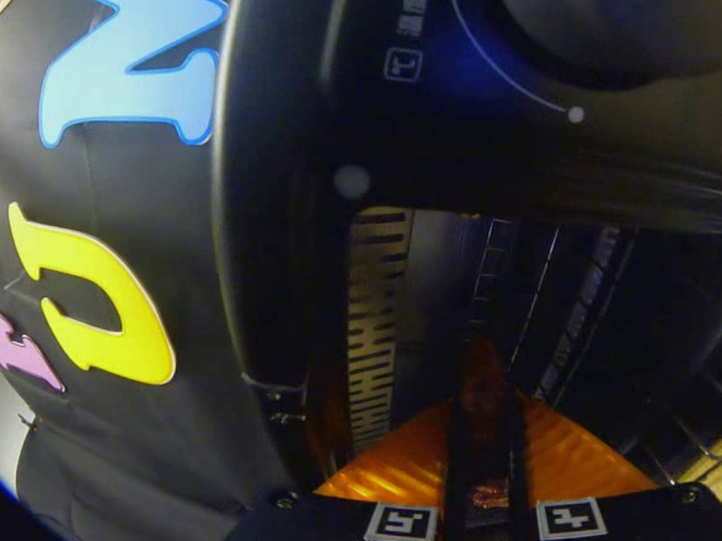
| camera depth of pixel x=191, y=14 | 31.8 cm |
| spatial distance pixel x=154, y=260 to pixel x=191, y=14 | 32.4 cm |
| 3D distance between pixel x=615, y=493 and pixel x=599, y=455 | 1.8 cm |
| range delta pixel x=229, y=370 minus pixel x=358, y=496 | 45.7 cm |
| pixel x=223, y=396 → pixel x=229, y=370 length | 7.2 cm |
